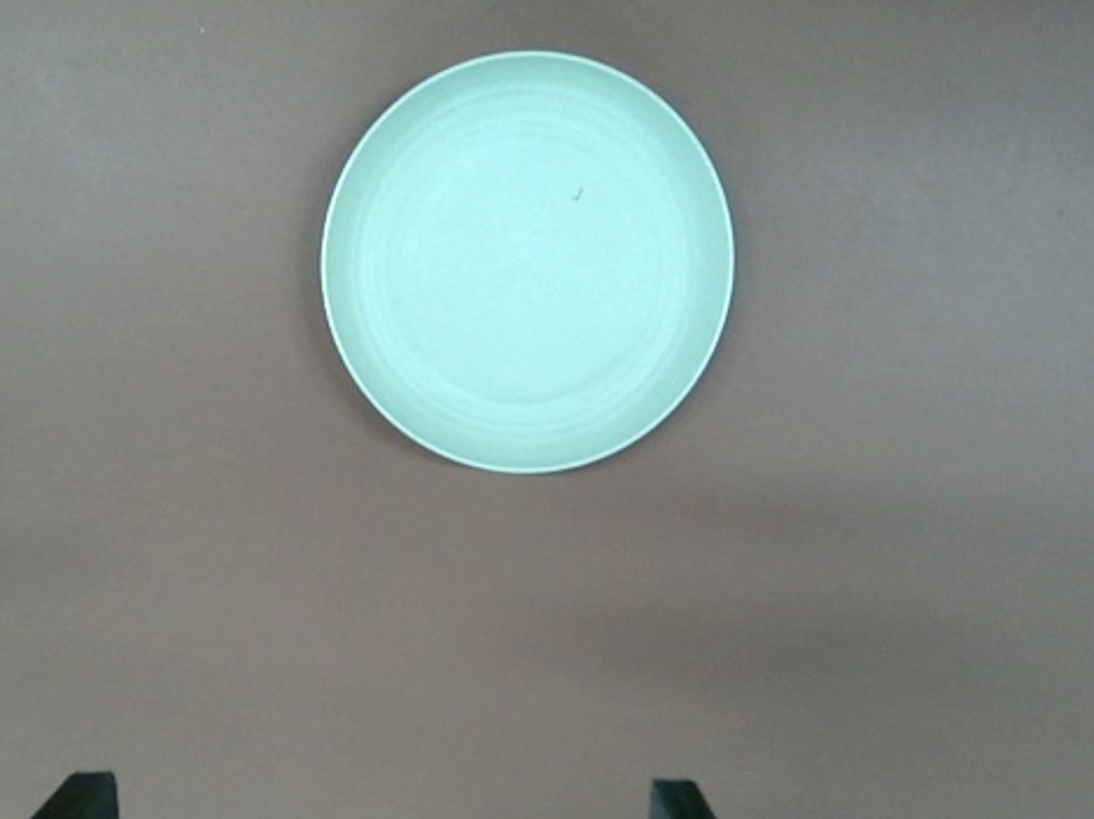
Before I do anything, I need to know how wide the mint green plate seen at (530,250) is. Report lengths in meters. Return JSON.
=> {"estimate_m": 0.226}
